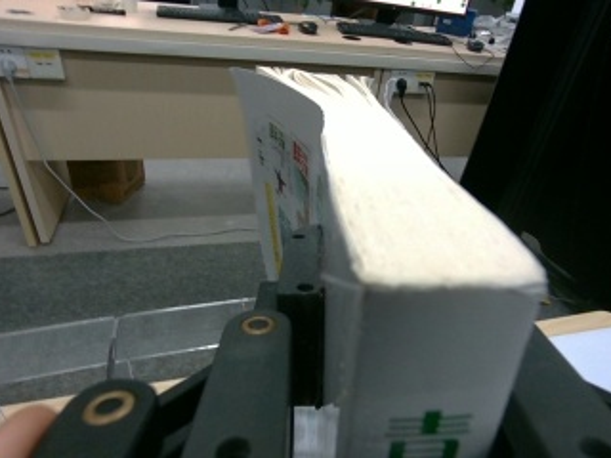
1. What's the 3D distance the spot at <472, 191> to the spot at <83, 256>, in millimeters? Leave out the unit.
1413
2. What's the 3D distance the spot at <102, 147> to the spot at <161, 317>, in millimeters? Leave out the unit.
1272
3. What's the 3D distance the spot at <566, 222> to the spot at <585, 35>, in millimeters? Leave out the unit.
567
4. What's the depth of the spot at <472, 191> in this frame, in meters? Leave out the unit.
1.496
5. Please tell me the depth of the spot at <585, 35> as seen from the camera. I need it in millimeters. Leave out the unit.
1107
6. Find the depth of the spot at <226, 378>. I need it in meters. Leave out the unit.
0.061
